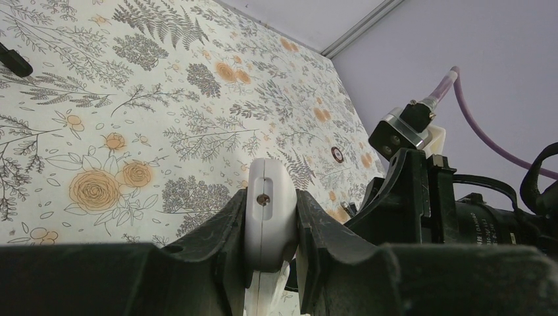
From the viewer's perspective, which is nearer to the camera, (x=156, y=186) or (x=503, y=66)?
(x=156, y=186)

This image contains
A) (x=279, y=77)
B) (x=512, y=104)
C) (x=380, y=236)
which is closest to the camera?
(x=380, y=236)

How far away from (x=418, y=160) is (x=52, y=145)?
29.4 cm

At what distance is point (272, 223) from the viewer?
104mm

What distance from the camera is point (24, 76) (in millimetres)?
245

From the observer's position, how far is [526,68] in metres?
0.62

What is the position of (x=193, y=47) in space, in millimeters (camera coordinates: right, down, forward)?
(-134, -177, 437)

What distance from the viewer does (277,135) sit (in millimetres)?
493

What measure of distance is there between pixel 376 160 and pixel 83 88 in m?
0.69

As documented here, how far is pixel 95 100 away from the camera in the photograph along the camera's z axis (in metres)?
0.28

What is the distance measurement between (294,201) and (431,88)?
77.4 centimetres

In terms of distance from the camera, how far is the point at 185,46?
424 mm

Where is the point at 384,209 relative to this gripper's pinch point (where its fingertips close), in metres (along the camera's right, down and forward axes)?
(0.071, 0.013, 0.036)

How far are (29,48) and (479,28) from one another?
85.4cm

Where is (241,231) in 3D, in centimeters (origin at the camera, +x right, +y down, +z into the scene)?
(-1.3, 2.4, 9.7)

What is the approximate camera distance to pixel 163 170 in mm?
306

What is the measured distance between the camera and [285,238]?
4.07 inches

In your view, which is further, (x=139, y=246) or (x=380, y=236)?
(x=380, y=236)

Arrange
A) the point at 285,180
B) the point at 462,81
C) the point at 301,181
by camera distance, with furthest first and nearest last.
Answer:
1. the point at 462,81
2. the point at 301,181
3. the point at 285,180

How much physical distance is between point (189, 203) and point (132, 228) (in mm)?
66

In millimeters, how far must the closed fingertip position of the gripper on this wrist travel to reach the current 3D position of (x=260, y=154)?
290

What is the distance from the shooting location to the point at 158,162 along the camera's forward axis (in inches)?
12.03

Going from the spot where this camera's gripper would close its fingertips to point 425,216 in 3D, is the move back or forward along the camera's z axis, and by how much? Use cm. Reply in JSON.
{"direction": "forward", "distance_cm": 2.4}

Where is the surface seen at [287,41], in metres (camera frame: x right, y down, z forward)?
(0.019, -0.305, 0.719)

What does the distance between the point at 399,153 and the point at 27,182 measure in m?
0.28

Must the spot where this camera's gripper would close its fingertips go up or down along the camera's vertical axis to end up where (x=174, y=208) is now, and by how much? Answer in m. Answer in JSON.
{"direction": "down", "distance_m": 0.031}

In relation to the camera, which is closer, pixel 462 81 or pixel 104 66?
pixel 104 66
